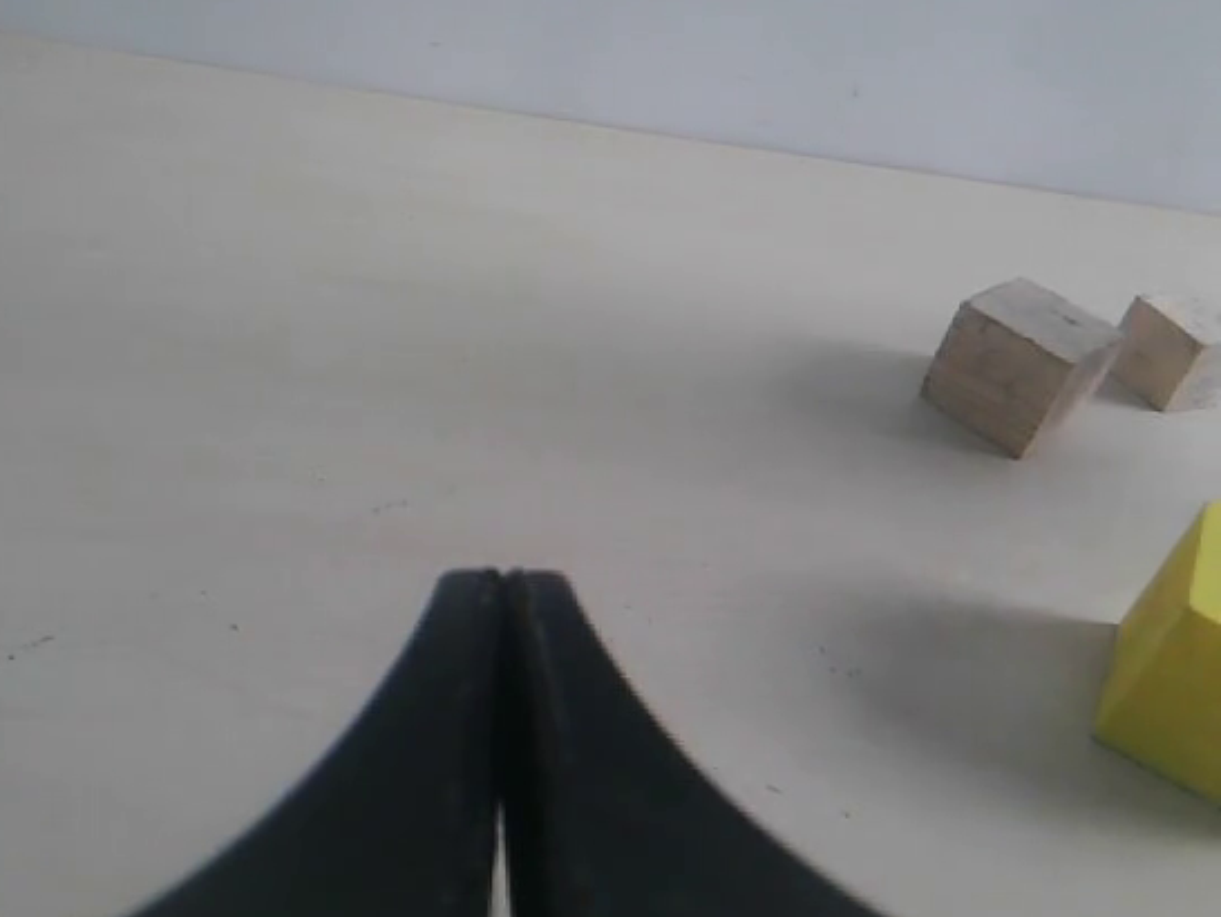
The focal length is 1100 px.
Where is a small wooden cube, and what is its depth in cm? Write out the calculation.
Location: (1020, 358)
Edges: (976, 430), (1060, 298)
Span in pixels = sqrt((1060 - 976)**2 + (430 - 298)**2) = 156 px
Real span ~ 6.6 cm
Distance from the camera = focal length * real span / span in pixels = 1100 * 6.6 / 156 = 46.5 cm
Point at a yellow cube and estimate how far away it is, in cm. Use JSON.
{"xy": [1159, 716], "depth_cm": 32.9}
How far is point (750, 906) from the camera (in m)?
0.06
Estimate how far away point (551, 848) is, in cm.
6.9
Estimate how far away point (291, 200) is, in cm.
54.1
